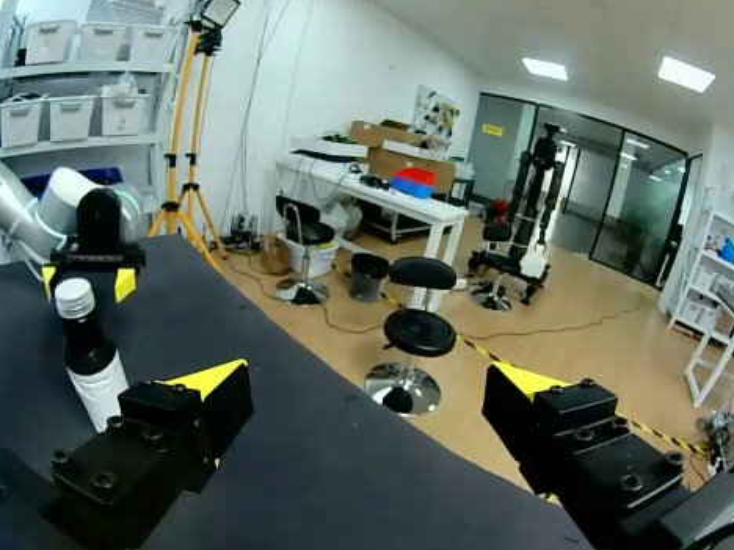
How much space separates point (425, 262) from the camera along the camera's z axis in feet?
4.82

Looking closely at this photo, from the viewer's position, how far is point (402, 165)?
9.516 ft

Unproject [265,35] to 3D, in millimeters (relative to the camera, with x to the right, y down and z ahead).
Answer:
(-806, -1859, 1996)

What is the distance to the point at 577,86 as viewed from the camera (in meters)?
3.28

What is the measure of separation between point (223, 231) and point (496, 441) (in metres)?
2.45

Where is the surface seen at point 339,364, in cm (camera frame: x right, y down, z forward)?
(-13.8, 44.8, 161.2)

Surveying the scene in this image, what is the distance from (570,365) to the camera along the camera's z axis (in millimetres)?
1832

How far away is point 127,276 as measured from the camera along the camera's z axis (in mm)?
310

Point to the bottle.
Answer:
(94, 362)

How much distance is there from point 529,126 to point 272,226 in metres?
4.15

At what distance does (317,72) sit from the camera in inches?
98.52

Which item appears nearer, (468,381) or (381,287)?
(468,381)

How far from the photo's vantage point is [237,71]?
1998mm

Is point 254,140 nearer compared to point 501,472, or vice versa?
point 501,472

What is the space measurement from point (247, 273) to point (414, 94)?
2.91 meters

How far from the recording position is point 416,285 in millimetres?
1462

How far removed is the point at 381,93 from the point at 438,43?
1.30 meters

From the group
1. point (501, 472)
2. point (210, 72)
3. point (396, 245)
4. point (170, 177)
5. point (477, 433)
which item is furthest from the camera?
point (396, 245)
